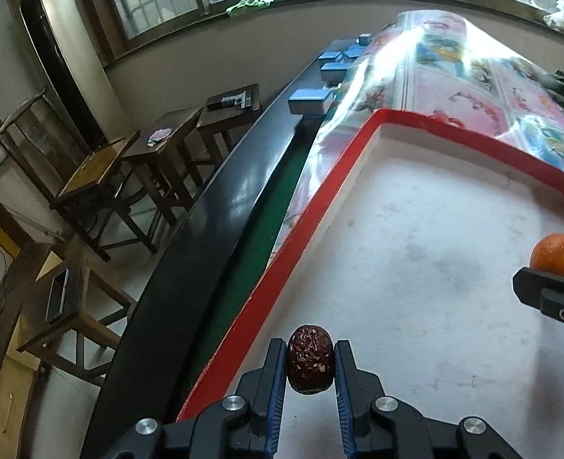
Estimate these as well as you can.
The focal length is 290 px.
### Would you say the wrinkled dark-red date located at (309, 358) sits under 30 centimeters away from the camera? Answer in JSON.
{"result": true}

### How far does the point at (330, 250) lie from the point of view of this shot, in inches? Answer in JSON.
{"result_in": 7.2}

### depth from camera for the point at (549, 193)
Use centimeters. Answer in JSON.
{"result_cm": 17.5}

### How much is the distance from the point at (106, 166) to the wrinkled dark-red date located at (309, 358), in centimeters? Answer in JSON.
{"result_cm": 130.7}

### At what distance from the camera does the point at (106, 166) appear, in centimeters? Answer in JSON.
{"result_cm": 109.6}

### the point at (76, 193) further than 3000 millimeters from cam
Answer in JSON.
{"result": false}

